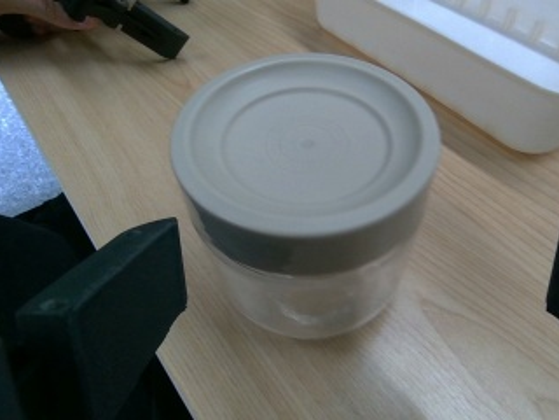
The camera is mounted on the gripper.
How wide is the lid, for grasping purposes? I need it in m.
Roughly 0.071 m.
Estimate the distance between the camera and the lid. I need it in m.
Roughly 0.118 m.
